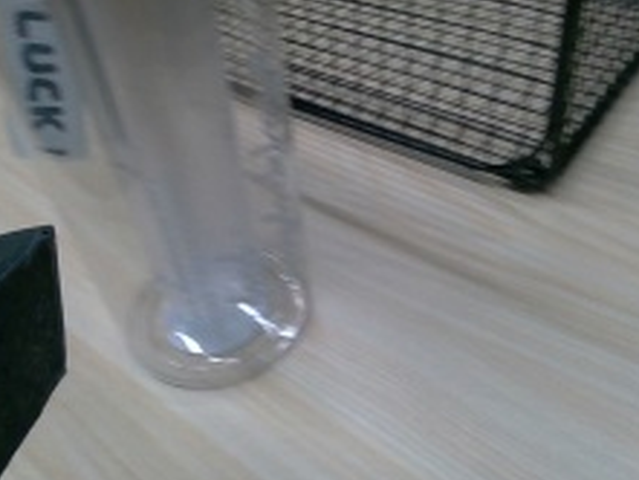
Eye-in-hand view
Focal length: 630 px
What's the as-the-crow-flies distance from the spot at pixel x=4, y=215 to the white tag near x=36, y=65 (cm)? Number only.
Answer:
18.2
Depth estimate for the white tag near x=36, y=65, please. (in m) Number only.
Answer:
0.130
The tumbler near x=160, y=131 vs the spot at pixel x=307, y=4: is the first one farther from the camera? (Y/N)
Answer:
N.
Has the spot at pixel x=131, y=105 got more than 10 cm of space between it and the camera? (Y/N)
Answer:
Y.
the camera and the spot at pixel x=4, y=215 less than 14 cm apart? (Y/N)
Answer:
N.
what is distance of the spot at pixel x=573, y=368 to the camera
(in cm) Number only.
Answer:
21.1
